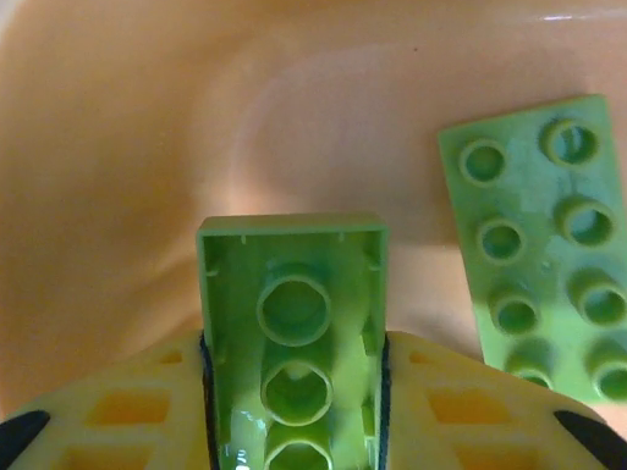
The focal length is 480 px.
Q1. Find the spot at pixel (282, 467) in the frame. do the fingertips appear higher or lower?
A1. higher

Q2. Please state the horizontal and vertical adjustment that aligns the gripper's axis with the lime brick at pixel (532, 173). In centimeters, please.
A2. right 4.8 centimeters and up 3.0 centimeters

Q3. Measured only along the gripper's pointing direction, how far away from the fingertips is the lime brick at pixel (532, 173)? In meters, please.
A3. 0.021 meters

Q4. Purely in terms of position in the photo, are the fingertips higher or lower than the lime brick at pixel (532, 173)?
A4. lower

